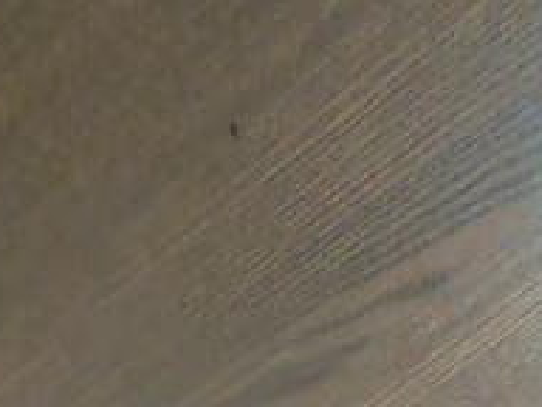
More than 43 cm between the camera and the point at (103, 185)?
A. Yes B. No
B
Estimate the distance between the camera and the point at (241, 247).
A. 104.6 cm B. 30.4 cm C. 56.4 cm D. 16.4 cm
B
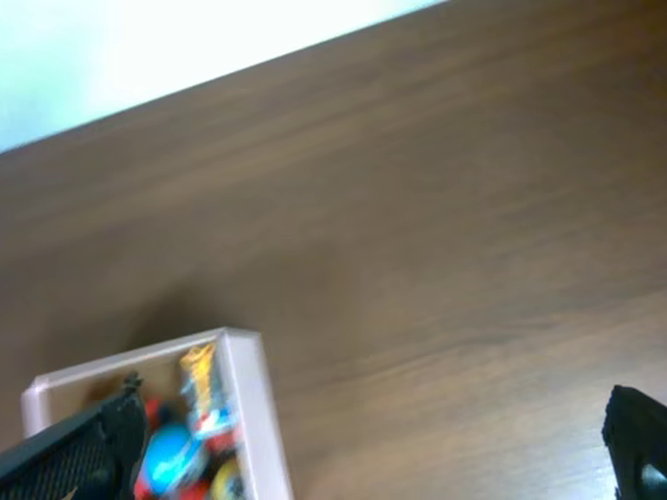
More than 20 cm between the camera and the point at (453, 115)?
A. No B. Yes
B
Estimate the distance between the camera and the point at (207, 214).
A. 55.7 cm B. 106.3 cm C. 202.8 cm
A
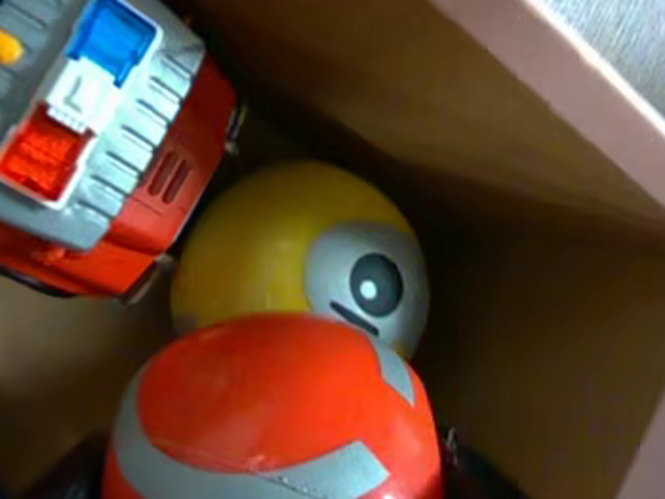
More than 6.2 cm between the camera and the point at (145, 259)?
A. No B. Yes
B
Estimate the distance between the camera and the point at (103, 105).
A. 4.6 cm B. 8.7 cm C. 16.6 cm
B
